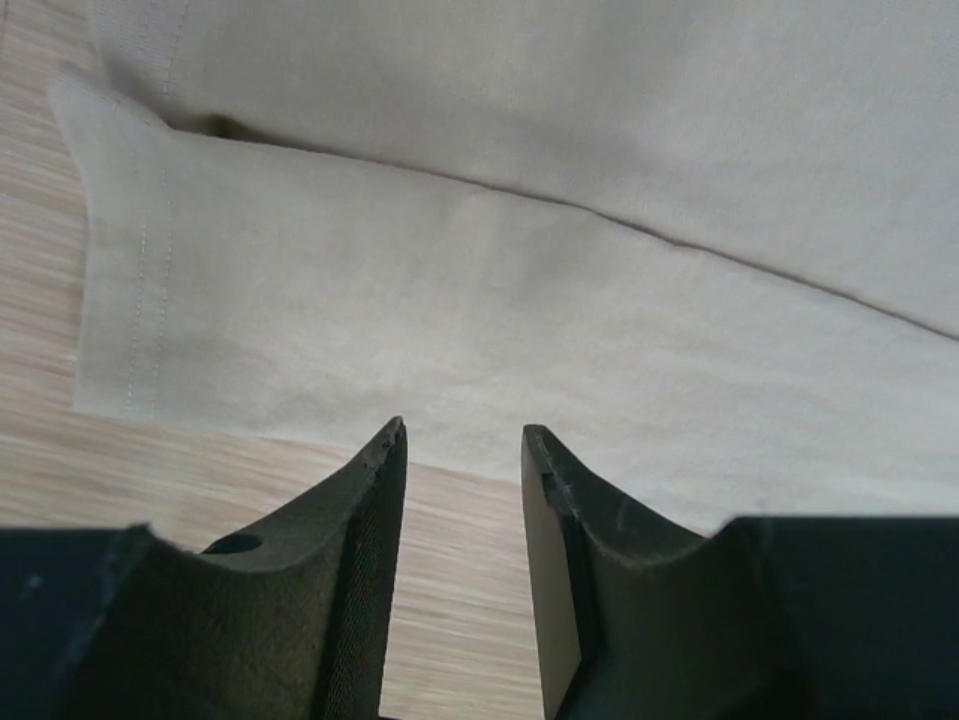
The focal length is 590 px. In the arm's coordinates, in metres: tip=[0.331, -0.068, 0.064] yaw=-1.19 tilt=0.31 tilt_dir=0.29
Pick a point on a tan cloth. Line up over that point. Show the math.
Tan cloth: pixel (495, 299)
Going straight down, the gripper lands at: (464, 331)
Gap right in the image ≈ 0.010 m
Gap up in the image ≈ 0.012 m
Image right, in the arm's axes = (cos(yaw), sin(yaw)) = (cos(-1.19), sin(-1.19)) = (0.372, -0.928)
Image up, in the arm's axes = (-sin(yaw), cos(yaw)) = (0.928, 0.372)
Move = gap right × image right + gap up × image up = 0.010 × (0.372, -0.928) + 0.012 × (0.928, 0.372) = (0.015, -0.005) m
Goal = tip + move = (0.331, -0.068) + (0.015, -0.005) = (0.346, -0.073) m
Distance to move = √(0.015² + (-0.005)²) = 0.016 m
Lined up before the move (within 0.02 m)? 0.016 < 0.02, so yes
